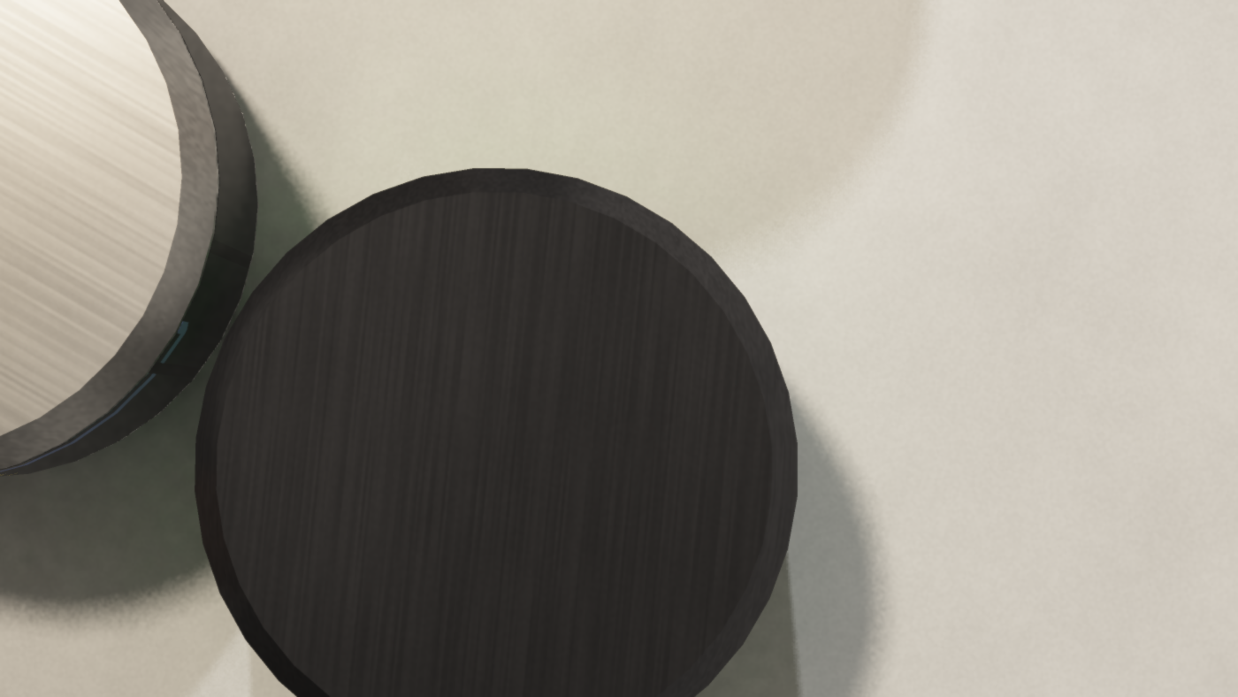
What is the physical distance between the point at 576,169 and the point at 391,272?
1.86 inches

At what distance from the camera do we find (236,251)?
0.820ft

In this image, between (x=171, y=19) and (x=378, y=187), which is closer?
(x=171, y=19)

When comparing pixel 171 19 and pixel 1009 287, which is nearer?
pixel 171 19

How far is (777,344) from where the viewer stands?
10.45 inches

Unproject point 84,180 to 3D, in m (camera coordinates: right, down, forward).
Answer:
(-0.074, -0.023, 0.230)

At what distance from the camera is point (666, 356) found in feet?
0.755

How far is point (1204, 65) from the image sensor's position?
26.8cm

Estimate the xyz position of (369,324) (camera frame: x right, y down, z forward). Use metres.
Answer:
(-0.035, -0.003, 0.230)

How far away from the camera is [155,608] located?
0.263m

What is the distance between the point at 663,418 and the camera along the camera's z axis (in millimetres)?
230

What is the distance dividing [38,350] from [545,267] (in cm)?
7.1

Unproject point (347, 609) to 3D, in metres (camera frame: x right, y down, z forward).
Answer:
(-0.037, 0.036, 0.229)

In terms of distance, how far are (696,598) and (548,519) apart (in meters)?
0.023

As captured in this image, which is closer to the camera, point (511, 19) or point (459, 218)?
point (459, 218)

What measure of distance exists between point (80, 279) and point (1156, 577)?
17.0 cm

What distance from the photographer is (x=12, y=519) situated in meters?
0.264

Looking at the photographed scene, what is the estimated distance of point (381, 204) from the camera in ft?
0.764

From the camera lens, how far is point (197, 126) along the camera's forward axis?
23.3 centimetres

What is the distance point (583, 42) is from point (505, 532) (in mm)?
85

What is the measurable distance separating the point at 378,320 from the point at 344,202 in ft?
0.139
